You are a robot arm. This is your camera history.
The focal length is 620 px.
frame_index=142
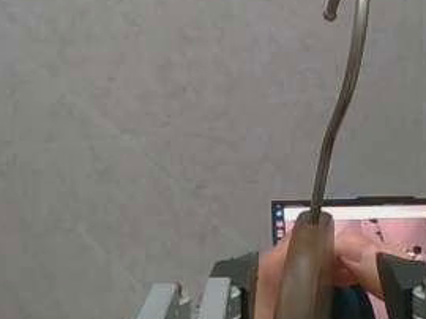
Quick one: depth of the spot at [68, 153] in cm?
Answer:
101.4 centimetres.
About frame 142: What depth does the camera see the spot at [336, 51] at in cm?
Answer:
101.3 centimetres.
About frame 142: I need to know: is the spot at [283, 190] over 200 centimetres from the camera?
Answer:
No.
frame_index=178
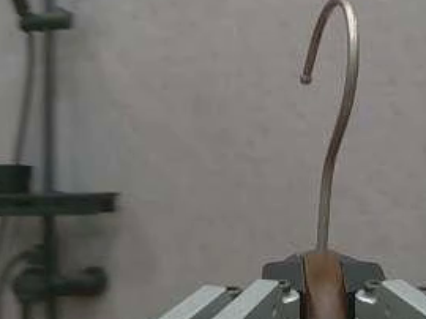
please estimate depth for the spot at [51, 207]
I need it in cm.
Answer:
117.2 centimetres.
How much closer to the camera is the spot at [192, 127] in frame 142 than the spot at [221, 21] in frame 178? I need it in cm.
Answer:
18.4 centimetres.
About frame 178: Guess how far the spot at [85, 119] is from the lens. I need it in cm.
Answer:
128.6 centimetres.
